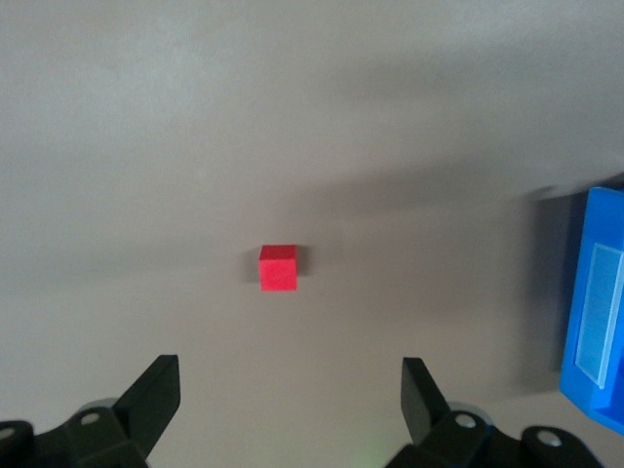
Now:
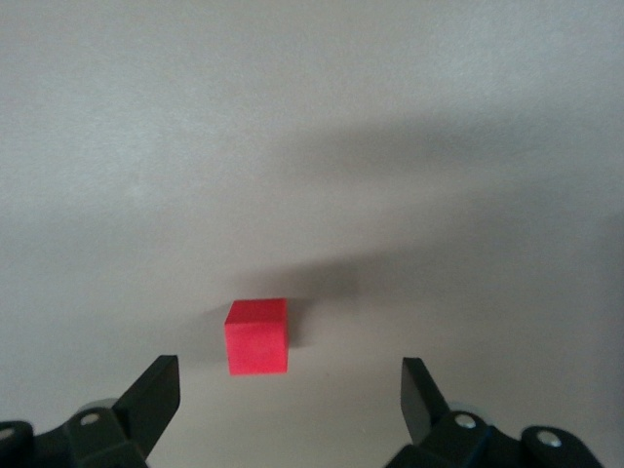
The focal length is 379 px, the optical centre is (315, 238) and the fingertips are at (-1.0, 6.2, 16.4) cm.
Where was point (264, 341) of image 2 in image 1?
[282, 271]
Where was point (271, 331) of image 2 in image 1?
[287, 265]
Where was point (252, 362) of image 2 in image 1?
[275, 283]
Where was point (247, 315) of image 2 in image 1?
[272, 254]
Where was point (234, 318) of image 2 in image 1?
[264, 256]
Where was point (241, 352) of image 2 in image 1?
[268, 277]
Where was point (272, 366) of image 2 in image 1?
[287, 285]
